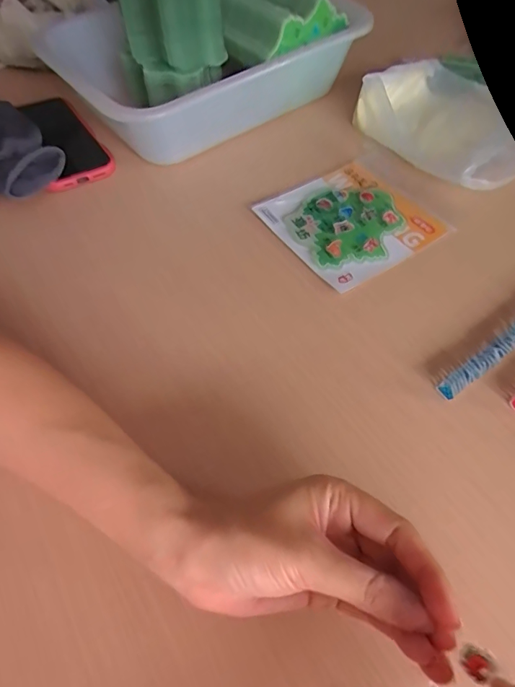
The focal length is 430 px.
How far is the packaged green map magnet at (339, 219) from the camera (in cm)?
41.2
